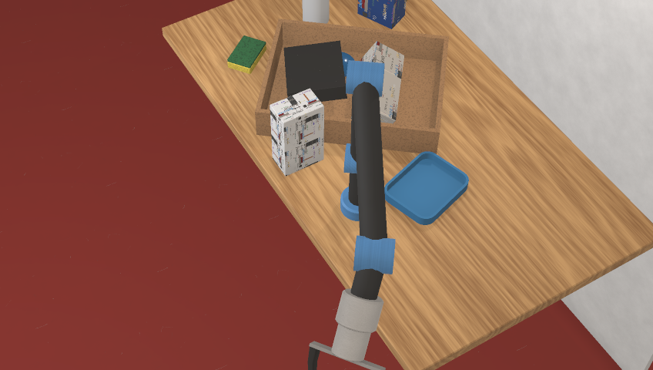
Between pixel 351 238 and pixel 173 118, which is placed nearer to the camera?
pixel 351 238

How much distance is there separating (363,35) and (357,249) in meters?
0.86

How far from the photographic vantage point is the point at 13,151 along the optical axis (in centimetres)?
327.2

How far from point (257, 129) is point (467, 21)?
2.771 ft

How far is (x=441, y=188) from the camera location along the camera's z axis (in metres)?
2.13

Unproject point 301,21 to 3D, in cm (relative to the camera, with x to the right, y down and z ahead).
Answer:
(-5.9, -38.3, 234.4)

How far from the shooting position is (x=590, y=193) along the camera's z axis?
6.979ft

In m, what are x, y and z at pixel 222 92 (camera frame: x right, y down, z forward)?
(-0.238, -0.213, 2.303)

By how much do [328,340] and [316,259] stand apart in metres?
0.28

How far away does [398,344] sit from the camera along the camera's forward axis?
1.90m

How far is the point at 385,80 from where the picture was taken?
7.270 ft

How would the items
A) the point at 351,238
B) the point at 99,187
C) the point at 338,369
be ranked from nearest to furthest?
1. the point at 351,238
2. the point at 338,369
3. the point at 99,187

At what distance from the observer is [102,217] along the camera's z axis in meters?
3.11

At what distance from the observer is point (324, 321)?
113.58 inches

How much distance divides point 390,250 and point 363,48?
2.873 feet

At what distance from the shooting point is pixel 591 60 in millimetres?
2351

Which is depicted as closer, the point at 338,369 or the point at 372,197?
the point at 372,197
